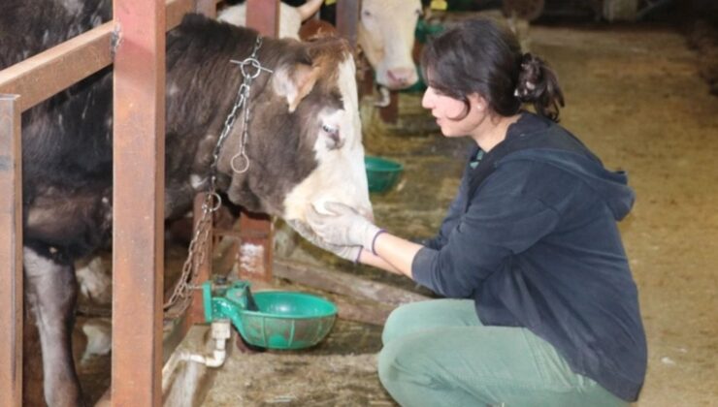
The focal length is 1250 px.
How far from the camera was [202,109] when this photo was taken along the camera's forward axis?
4195 mm

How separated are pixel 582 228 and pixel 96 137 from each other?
1.63 meters

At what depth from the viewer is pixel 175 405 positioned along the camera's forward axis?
14.5 feet

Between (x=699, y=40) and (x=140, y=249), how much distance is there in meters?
15.1

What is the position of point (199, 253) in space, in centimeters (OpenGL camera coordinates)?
(-61, -19, -479)

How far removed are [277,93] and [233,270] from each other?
1926mm

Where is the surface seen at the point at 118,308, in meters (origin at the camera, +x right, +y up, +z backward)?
(-0.60, -0.26, -3.15)

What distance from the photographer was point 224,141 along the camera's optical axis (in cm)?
426

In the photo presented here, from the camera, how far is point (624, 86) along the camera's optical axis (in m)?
13.7

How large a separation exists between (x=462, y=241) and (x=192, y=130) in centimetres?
117

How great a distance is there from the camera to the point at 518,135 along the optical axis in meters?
3.55

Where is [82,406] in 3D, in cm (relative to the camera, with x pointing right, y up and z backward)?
(-93, -68, -420)

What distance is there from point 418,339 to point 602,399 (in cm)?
56

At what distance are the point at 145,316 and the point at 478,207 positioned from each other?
969 millimetres

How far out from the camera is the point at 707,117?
470 inches

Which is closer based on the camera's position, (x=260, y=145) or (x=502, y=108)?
(x=502, y=108)

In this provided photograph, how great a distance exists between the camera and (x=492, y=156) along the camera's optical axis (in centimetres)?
356

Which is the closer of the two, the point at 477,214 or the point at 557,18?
the point at 477,214

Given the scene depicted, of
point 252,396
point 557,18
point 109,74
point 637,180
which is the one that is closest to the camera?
point 109,74

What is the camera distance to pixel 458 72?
138 inches

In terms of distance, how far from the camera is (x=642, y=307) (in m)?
6.22

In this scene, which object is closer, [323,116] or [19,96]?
[19,96]

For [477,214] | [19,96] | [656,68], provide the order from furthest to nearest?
[656,68], [477,214], [19,96]
